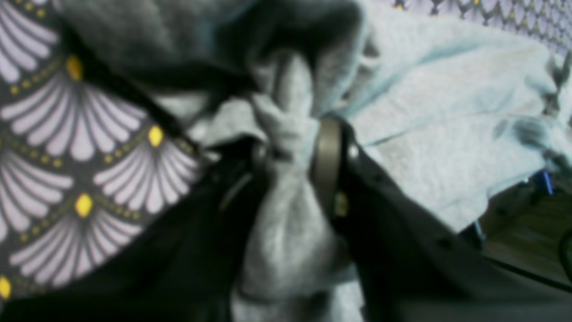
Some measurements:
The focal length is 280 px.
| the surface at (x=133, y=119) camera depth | 3.5 inches |
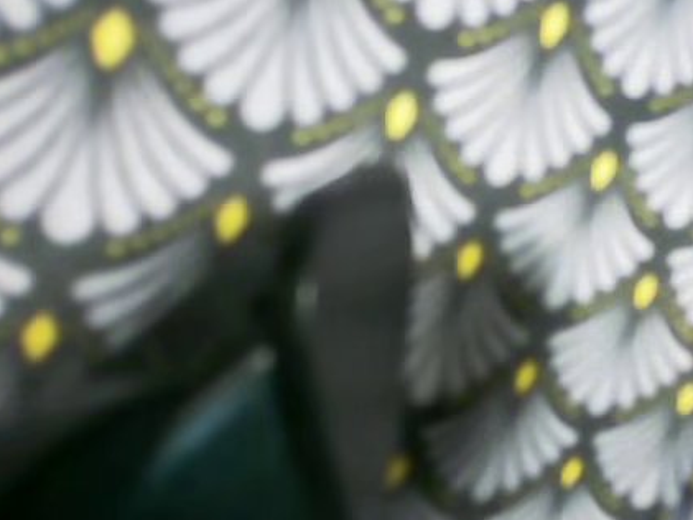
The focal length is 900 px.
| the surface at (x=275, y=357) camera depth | 3.6 inches |
